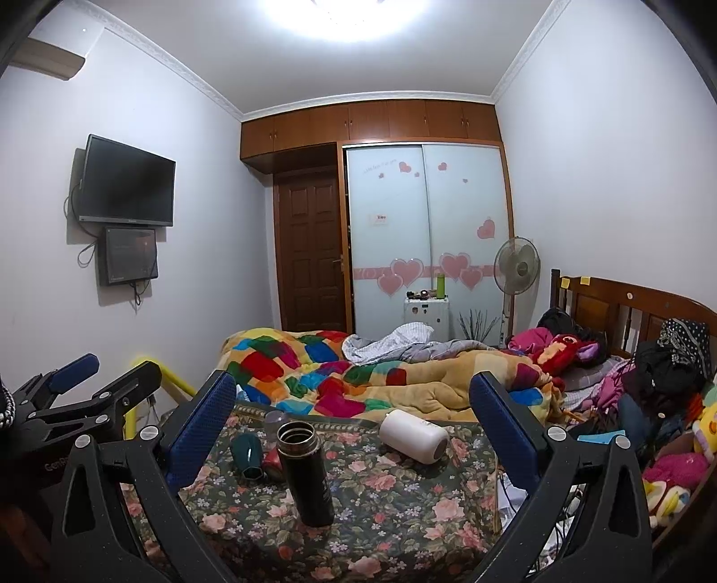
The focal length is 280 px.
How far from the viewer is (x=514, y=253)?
1732 millimetres

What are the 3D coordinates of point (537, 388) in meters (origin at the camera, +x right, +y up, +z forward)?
(0.655, -0.320, 0.770)

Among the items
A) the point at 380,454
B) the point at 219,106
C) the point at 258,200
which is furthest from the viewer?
the point at 258,200

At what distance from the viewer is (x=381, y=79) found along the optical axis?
1.851 m

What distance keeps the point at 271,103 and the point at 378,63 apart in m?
1.147

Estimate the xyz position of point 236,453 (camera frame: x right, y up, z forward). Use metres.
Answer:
(-0.233, -0.323, 0.470)

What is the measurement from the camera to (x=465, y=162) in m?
2.152

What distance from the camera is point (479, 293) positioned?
2.294m

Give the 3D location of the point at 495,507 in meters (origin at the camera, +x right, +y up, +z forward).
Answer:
(0.280, -0.404, 0.359)

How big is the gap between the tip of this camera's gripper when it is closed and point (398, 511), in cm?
42.1

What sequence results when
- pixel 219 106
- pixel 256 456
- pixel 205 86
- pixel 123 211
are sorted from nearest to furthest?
1. pixel 256 456
2. pixel 123 211
3. pixel 205 86
4. pixel 219 106

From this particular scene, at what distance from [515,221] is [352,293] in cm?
164.8

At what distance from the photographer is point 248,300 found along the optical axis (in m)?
2.678

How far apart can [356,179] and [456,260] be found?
1153mm

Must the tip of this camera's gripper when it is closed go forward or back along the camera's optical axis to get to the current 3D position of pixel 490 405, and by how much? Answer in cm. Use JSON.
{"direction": "back", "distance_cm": 2.9}

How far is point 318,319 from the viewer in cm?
320.1

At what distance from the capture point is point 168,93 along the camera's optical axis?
1.203 meters

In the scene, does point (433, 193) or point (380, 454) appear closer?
point (380, 454)

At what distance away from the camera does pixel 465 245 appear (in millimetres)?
2274

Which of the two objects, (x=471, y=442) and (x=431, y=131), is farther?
(x=431, y=131)

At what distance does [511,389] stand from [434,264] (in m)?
1.667

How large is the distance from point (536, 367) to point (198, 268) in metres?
2.149

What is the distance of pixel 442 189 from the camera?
223.5 centimetres

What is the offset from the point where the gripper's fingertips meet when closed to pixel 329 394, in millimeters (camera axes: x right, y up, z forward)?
(-72, -301, 787)

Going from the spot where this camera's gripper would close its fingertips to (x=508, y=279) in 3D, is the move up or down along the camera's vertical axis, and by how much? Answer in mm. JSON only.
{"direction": "up", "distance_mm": 163}

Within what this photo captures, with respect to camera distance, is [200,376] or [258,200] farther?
[258,200]

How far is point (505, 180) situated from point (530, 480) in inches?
107.05
